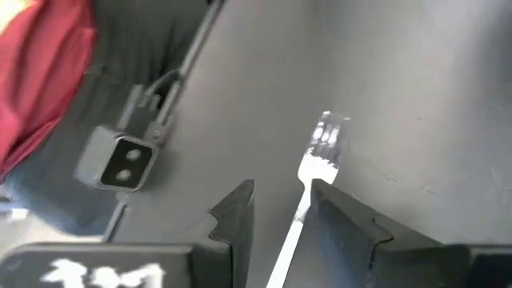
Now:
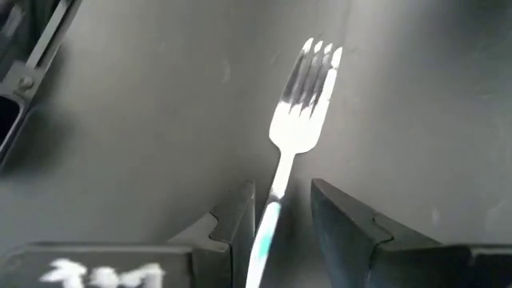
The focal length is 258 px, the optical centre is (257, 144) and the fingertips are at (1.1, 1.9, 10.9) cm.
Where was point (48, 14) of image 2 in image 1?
[167, 92]
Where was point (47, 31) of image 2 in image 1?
[167, 102]
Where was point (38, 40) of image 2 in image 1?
[162, 107]
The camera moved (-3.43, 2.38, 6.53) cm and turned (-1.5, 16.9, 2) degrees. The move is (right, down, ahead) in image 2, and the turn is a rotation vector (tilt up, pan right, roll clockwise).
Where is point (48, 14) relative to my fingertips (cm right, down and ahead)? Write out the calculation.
Same point in image 1: (167, 92)
Lens distortion: small
Without the rotation = (167, 92) rotated by (1.5, -16.9, -2) degrees = (65, 81)
Parallax in y = 81 - 14 = 67 px
Pixels from centre = 81 - 144 = -63 px
Depth = (focal length * move down - pixels from centre * move ahead) / parallax = (258 * 2.38 - (-63) * 6.53) / 67 = (614.04 - (-411.39)) / 67 = 1025.43 / 67 = 15.3 cm
Right of the camera ≈ -12.6 cm
Down from the camera ≈ -7.9 cm
Offset = (right, down, depth) - fingertips = (-12.6, -7.9, 15.3) - (1.1, 1.9, 10.9) = (-13.7, -9.8, 4.4) cm
Between the fingers? no
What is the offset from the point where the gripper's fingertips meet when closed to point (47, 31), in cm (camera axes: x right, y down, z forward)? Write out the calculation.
Same point in image 1: (167, 102)
Lens distortion: small
Without the rotation = (167, 102) rotated by (1.5, -16.9, -2) degrees = (66, 92)
Parallax in y = 92 - 31 = 61 px
Pixels from centre = 92 - 144 = -52 px
Depth = (focal length * move down - pixels from centre * move ahead) / parallax = (258 * 2.38 - (-52) * 6.53) / 61 = (614.04 - (-339.56)) / 61 = 953.6 / 61 = 15.6 cm
Right of the camera ≈ -12.9 cm
Down from the camera ≈ -7.0 cm
Offset = (right, down, depth) - fingertips = (-12.9, -7.0, 15.6) - (1.1, 1.9, 10.9) = (-14.0, -8.9, 4.7) cm
Between the fingers? no
